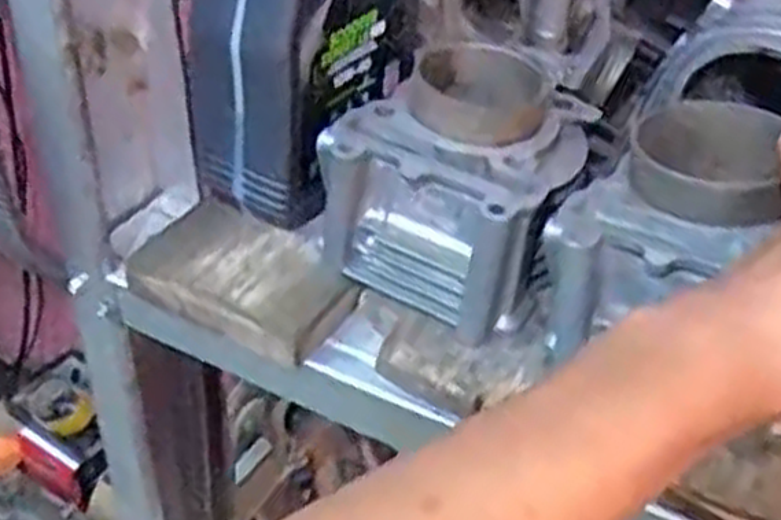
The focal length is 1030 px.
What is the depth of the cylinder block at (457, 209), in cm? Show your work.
Edge pixels: (510, 49), (380, 295)
Physical size ~ 13.4 cm
Apparent size = sqrt((510 - 380)**2 + (295 - 49)**2) = 278 px
Distance = focal length * physical size / apparent size = 1030 * 13.4 / 278 = 49.6 cm
